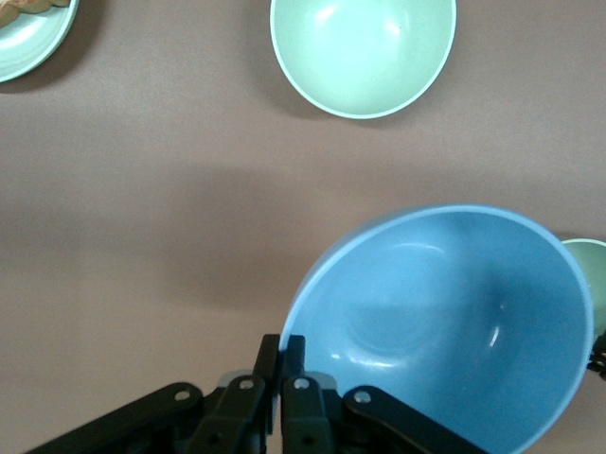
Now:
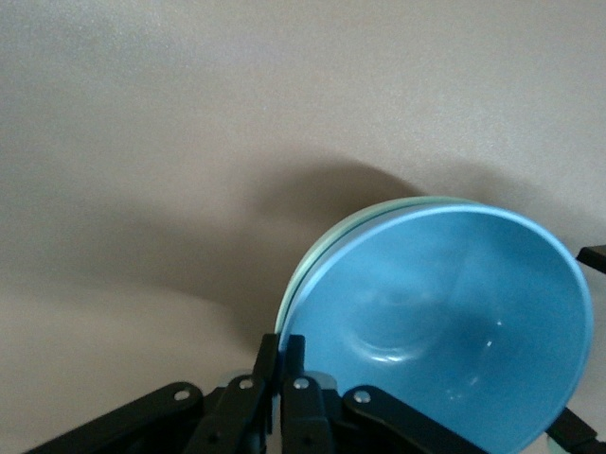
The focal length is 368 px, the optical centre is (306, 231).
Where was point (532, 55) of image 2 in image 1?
[590, 143]
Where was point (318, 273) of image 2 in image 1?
moved
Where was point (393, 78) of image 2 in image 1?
[517, 174]
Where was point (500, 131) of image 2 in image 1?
[581, 184]
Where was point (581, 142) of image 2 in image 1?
out of view
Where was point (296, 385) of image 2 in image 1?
on the gripper
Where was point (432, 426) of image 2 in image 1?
on the gripper
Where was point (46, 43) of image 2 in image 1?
[353, 201]
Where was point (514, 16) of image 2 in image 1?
[575, 128]
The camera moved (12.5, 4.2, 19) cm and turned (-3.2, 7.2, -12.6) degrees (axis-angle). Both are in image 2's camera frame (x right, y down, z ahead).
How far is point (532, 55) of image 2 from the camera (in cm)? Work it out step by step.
In image 1: (590, 143)
Lens distortion: small
Without the rotation = (590, 143) rotated by (3.2, -7.2, 12.6) degrees = (538, 184)
Shift in y = 184 - 55 = 129 px
Pixels from centre = 184 - 231 = -47 px
Depth = (focal length × move down - pixels from centre × move ahead) / shift = (368 × 4.2 - (-47) × 19) / 129 = (1545.6 - (-893)) / 129 = 2438.6 / 129 = 18.9 cm
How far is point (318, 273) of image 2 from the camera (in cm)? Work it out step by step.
In image 1: it moved, so can't triangulate
Depth ≈ 13.0 cm
